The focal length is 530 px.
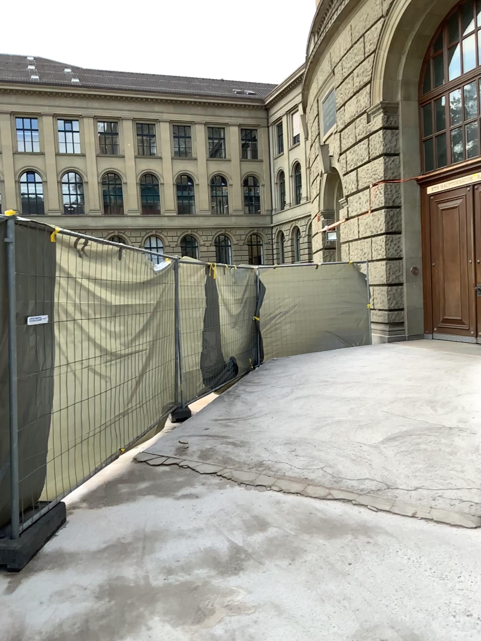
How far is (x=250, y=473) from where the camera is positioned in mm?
4352

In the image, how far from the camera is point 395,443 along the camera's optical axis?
4.82 metres

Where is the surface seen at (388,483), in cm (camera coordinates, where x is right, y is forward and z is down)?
(110, 402, 124)

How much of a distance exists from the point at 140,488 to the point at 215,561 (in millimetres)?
1306

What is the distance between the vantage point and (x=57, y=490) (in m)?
3.62

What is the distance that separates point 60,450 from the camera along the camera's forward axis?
368 cm

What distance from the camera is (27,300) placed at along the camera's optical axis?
3174 mm

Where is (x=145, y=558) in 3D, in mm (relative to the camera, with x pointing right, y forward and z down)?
(-550, 3051, 1372)

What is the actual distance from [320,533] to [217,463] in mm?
1461

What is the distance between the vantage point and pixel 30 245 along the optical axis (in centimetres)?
316

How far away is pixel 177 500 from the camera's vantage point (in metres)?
3.88

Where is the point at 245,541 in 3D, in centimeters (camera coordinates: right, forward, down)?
(2, 324, 135)

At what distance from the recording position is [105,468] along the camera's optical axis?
183 inches

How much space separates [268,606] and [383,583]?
0.62 m

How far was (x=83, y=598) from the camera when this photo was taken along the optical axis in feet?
8.72

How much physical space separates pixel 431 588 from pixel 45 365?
250 cm
